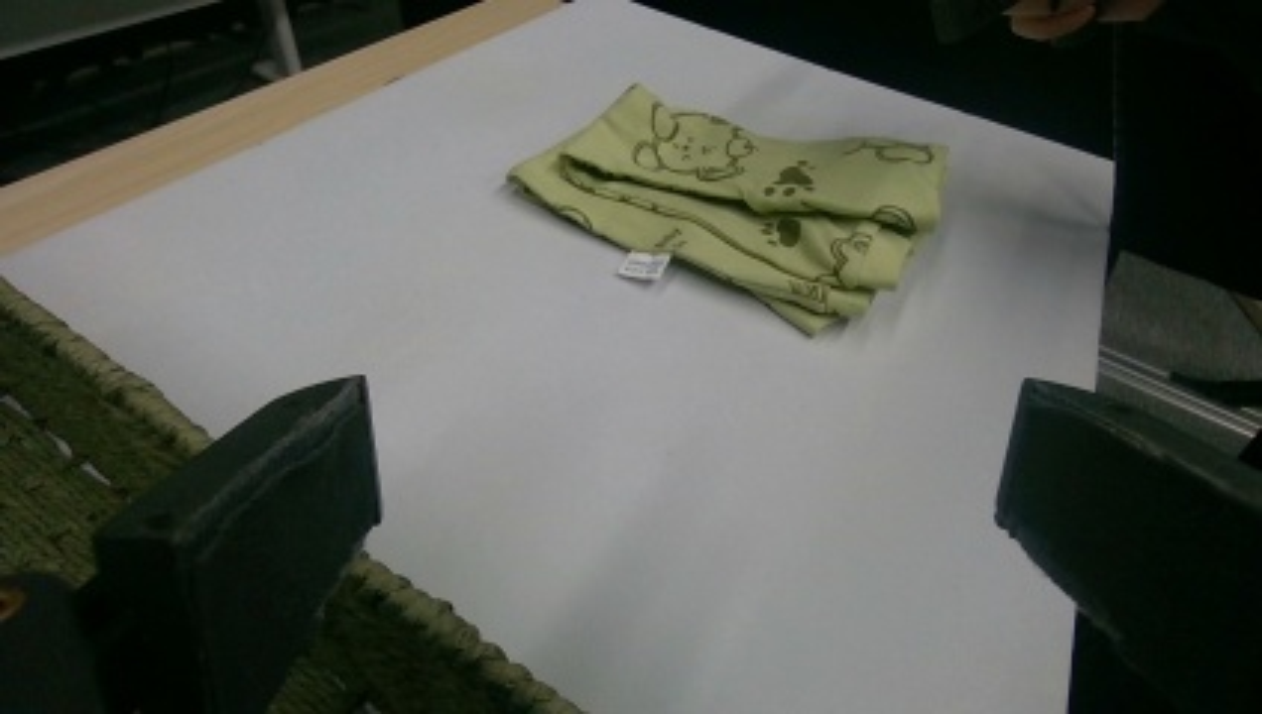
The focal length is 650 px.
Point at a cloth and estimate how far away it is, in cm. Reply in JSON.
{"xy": [799, 218], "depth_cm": 37.7}
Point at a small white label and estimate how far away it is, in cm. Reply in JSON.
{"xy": [647, 263], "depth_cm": 36.3}
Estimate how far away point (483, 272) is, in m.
0.35
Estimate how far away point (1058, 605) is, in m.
0.26
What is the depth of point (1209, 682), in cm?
6.2
